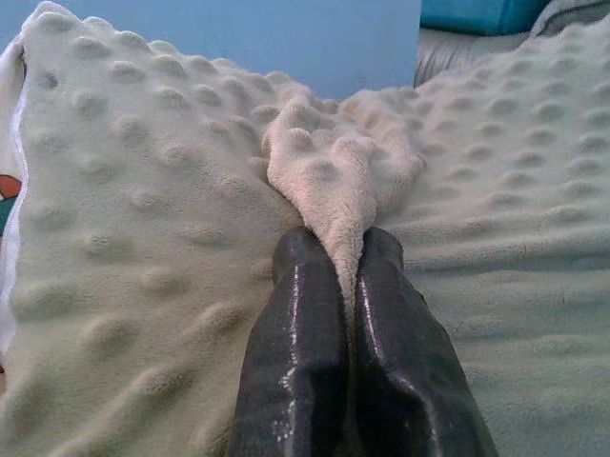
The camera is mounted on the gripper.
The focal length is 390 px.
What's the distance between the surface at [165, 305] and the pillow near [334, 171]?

55 mm.

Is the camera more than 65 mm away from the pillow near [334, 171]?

Yes.

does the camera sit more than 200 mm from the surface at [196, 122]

No.

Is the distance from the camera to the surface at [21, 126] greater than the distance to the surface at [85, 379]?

Yes.

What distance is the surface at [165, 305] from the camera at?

85 mm.

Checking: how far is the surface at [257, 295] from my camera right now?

92 mm.

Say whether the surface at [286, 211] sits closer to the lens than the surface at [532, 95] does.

Yes.

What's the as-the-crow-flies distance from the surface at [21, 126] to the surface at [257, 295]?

83 mm.

